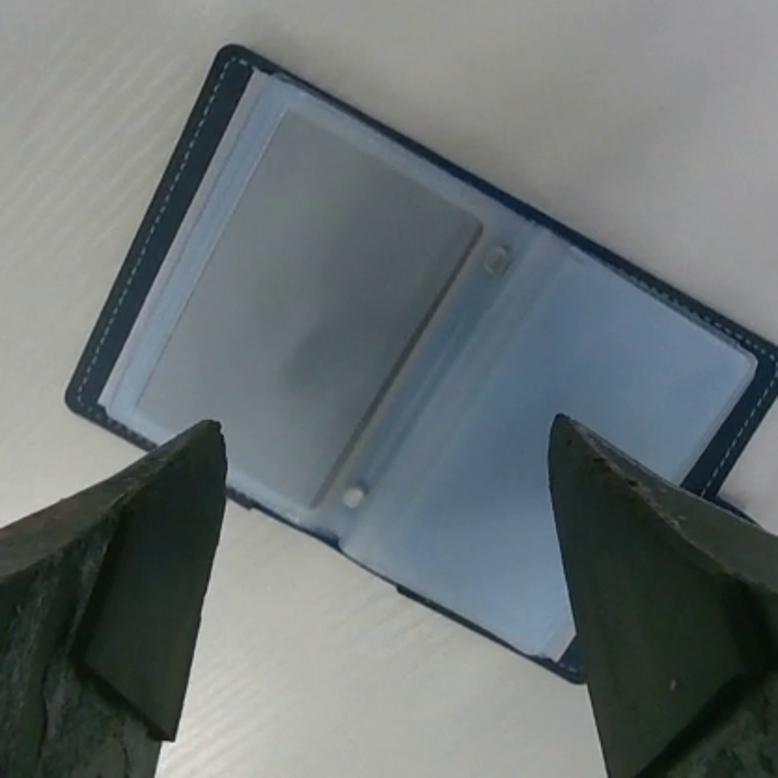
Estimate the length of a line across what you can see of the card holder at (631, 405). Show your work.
Physical size: about 10.0 cm
Opposite edges: (323, 541), (512, 198)
Size in pixels = sqrt((512 - 323)^2 + (541 - 198)^2) = 392 px
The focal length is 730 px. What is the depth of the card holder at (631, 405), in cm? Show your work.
Distance = focal length * physical size / size in pixels = 730 * 10.0 / 392 = 18.6 cm
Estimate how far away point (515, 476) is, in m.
0.183
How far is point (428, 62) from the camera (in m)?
0.172
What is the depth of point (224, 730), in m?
0.212
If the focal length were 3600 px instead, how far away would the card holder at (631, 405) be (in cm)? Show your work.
Distance = focal length * physical size / size in pixels = 3600 * 10.0 / 392 = 91.8 cm
